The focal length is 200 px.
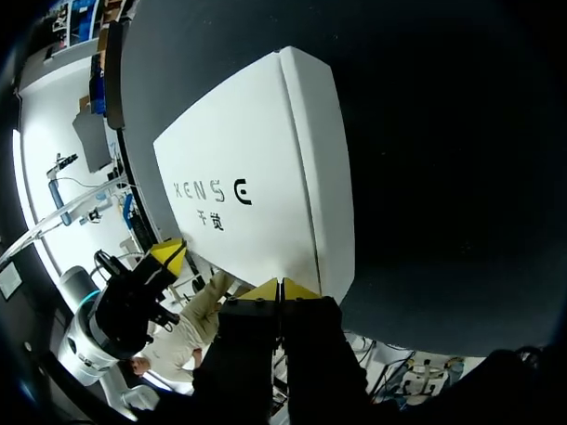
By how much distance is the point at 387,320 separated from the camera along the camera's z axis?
0.12 meters

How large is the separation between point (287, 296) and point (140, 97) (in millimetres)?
455

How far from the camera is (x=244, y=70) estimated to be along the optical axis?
6.8cm

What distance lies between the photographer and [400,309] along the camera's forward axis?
0.359 ft

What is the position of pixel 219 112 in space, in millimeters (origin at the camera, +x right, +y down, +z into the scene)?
(-32, -51, 87)

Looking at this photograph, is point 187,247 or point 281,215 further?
point 187,247

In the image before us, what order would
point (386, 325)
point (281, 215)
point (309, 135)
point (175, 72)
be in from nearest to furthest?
point (309, 135) < point (281, 215) < point (386, 325) < point (175, 72)

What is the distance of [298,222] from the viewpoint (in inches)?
3.32

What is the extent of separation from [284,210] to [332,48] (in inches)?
3.45

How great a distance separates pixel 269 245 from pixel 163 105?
0.26 metres

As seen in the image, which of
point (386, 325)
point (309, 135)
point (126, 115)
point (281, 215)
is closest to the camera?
point (309, 135)

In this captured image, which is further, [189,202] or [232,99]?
[189,202]

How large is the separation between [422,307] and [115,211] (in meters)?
3.58

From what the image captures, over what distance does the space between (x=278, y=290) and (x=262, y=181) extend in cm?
5.6

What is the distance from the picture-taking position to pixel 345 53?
70 millimetres

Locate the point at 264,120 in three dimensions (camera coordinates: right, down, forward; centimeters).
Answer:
(-0.8, -3.7, 7.3)

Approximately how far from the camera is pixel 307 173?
73mm

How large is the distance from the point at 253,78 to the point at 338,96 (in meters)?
0.04

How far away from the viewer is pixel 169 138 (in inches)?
5.29

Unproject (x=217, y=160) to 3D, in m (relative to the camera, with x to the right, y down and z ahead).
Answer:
(-0.037, -0.029, 0.102)

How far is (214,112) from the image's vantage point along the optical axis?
0.09 m

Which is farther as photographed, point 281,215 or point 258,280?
point 258,280

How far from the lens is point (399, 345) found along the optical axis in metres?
0.12
